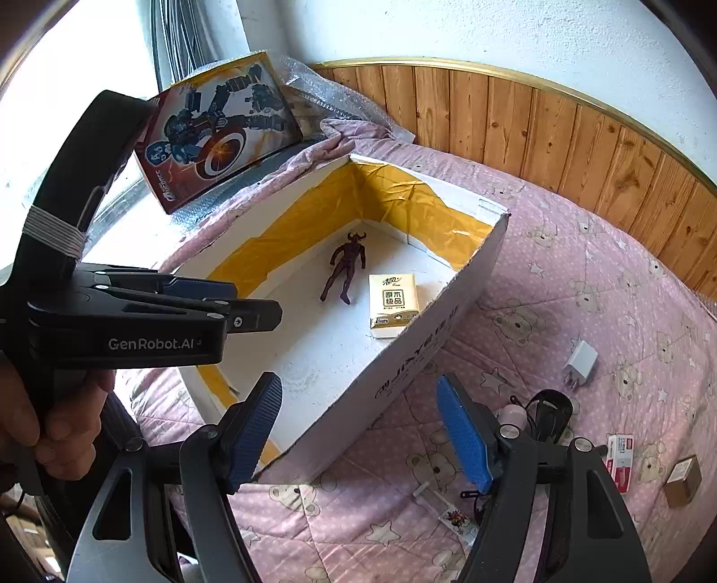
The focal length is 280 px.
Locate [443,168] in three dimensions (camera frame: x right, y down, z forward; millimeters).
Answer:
(176, -280, 504)

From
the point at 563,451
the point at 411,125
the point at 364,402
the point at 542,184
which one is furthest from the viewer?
the point at 411,125

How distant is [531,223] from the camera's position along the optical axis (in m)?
0.383

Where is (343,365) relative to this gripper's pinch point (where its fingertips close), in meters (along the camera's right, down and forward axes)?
(-0.017, 0.029, 0.159)

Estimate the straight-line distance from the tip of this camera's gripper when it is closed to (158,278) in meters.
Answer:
0.143

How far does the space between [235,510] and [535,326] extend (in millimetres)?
390

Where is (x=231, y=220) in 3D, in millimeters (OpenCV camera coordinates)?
(-247, -163, 481)

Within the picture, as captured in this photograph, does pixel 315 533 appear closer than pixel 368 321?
Yes

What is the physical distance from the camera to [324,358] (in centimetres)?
29.5

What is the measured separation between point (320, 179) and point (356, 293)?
154 millimetres

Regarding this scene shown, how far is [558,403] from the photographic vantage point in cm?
20.3

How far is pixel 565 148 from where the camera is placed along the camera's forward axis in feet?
1.145

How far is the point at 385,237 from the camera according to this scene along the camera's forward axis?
0.393m

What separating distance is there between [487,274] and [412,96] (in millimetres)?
516

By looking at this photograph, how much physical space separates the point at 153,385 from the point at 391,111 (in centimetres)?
76.7

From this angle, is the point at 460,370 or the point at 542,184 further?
the point at 542,184

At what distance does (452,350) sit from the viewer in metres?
0.282

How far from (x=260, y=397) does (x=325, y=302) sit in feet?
0.809

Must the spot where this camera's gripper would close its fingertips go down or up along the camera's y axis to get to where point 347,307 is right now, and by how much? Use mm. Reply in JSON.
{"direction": "up", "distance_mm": 32}

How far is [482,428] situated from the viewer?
0.256 feet

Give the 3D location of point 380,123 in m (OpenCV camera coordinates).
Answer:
(0.058, -0.467, 0.603)

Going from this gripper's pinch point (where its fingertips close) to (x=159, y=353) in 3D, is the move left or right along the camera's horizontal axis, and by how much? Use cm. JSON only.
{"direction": "left", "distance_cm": 7.0}

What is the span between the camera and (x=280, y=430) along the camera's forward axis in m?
0.252

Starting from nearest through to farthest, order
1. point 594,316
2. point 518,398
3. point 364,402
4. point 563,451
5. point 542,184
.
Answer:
point 563,451 → point 364,402 → point 518,398 → point 594,316 → point 542,184

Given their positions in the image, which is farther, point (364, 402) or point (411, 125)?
point (411, 125)

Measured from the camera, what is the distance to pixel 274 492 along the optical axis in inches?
8.40

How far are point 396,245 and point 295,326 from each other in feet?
0.586
